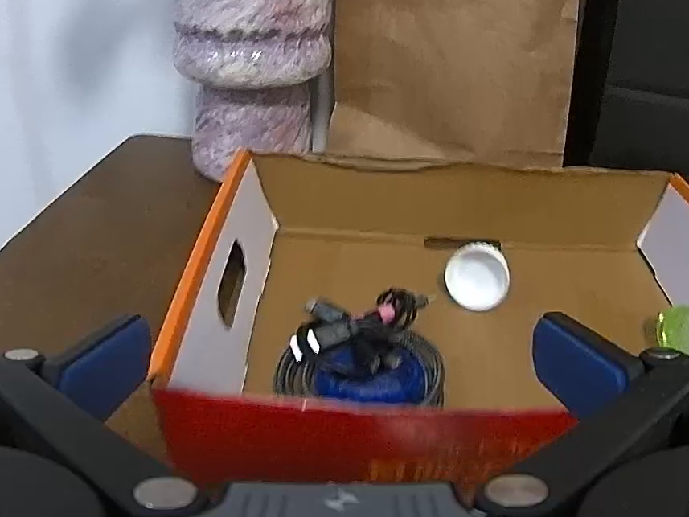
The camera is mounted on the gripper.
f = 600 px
Across the image, toward the brown paper bag at pixel x=456, y=26, which way does the red cardboard box at pixel x=608, y=248 need to go? Left or right?
Left

If the white cap at pixel x=477, y=277 stays put, which way does the red cardboard box at pixel x=608, y=248 go to reach it, right or left?
Left

To get to the brown paper bag at pixel x=456, y=26, does the red cardboard box at pixel x=608, y=248 need to travel up or down in the frame?
Up

Taking the white cap at pixel x=477, y=277 as the starting point, is the brown paper bag at pixel x=456, y=26 up or down in the frame?
Up

